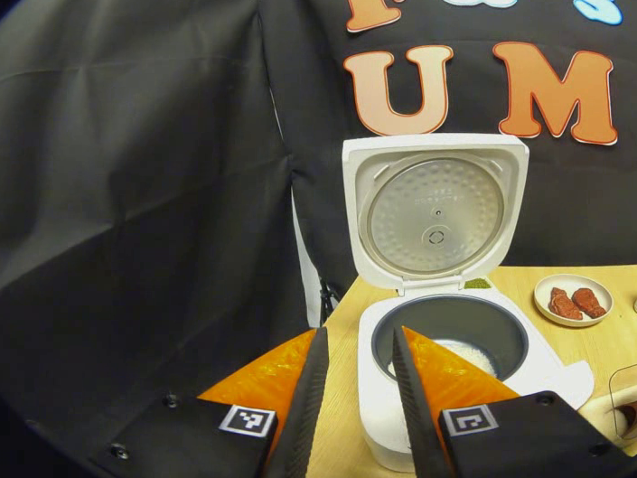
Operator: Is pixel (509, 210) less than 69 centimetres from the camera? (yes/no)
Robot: Yes
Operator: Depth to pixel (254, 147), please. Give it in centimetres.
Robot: Around 85.3 centimetres
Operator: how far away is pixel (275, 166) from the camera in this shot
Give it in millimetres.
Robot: Around 952 millimetres
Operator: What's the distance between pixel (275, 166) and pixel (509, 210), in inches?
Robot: Around 31.1 inches
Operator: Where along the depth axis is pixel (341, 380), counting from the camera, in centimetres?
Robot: Around 44.8 centimetres
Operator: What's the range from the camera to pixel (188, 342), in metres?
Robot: Around 0.658 metres
